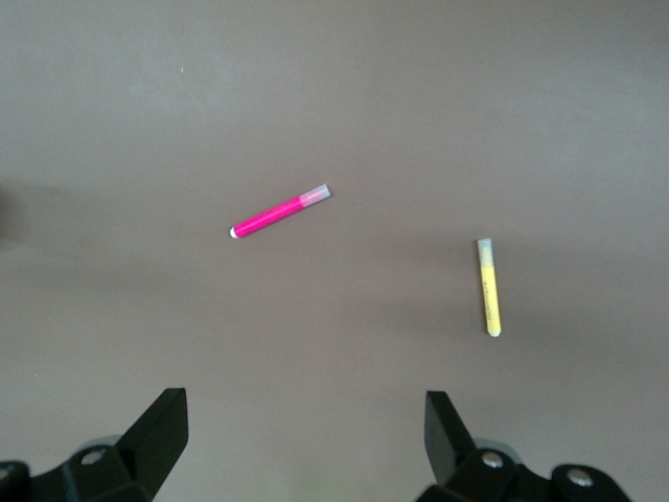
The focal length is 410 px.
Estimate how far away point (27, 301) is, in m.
0.535
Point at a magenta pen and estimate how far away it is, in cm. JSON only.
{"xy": [315, 196], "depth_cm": 49.3}
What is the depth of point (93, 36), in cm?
45.5
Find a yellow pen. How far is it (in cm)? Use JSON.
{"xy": [488, 282], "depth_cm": 51.7}
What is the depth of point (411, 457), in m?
0.586
